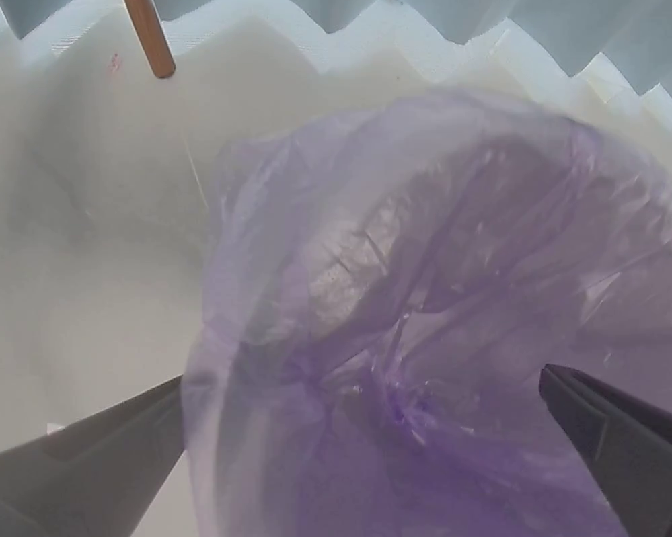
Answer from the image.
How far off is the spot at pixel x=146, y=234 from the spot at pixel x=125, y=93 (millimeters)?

177 millimeters.

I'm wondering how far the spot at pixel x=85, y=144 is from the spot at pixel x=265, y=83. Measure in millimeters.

212 millimeters.

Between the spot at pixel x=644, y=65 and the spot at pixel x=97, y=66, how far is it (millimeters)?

850 millimeters.

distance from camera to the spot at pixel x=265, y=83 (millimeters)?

363 millimeters.

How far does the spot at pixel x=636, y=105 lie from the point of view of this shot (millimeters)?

486 millimeters.

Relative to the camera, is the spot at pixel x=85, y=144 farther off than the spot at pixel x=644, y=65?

No.

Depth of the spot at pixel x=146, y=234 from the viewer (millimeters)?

310 millimeters.

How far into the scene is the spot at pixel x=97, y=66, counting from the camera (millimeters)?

333 millimeters.

